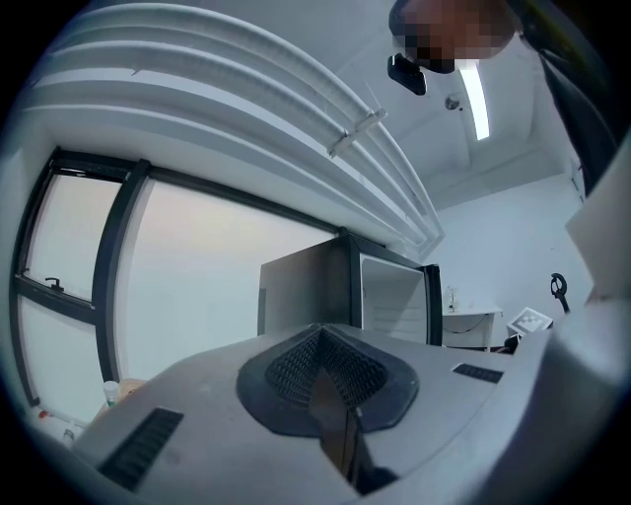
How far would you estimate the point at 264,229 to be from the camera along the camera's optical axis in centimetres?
101.7

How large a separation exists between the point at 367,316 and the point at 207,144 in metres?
1.087

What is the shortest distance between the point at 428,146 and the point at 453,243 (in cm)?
163.2

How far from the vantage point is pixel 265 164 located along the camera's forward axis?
2.479 ft

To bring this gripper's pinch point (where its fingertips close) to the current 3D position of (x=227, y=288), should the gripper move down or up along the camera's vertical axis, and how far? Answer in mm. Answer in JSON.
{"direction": "down", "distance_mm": 161}

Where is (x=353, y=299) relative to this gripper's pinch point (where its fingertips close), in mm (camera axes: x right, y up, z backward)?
(34, -3, -60)

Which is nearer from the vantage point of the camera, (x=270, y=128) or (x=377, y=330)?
(x=377, y=330)

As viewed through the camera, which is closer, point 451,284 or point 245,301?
point 245,301

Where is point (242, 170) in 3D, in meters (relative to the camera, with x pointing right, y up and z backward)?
(-0.430, 0.464, -0.725)

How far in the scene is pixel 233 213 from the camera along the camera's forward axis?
35.11 inches

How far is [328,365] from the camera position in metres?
0.092

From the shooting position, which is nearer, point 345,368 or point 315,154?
point 345,368

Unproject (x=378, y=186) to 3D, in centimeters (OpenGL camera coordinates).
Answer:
(50.4, 55.3, -115.2)

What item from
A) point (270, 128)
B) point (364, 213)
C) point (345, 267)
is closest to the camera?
point (345, 267)

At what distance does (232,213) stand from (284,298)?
0.855 meters

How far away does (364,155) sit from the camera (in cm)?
86.3

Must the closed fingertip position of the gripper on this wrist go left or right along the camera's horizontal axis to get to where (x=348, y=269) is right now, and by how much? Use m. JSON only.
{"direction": "right", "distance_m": 0.029}

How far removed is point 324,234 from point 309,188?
53.3 centimetres

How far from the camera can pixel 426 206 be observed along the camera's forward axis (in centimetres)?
139.0

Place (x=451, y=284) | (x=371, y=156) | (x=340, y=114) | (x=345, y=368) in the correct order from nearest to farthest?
(x=345, y=368) < (x=340, y=114) < (x=371, y=156) < (x=451, y=284)

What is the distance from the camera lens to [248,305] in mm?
844

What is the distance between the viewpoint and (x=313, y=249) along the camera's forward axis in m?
0.242

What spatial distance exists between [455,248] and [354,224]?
2.038 meters

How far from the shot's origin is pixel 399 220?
1.696 metres

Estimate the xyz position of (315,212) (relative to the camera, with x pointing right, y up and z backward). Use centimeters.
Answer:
(-2.0, 32.9, -120.9)

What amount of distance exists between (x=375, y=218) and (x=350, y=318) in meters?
1.462

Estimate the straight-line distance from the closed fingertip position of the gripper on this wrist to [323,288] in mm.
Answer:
95
